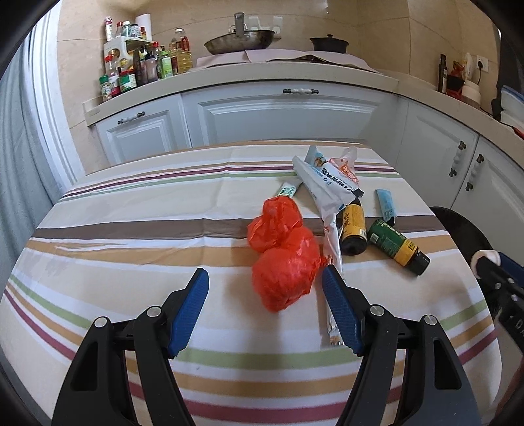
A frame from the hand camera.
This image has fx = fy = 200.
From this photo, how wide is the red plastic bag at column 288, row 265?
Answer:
About 5.1 centimeters.
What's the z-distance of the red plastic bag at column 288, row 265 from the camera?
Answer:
About 12.5 centimeters.
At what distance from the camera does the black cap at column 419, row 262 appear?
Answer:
About 14.0 centimeters.
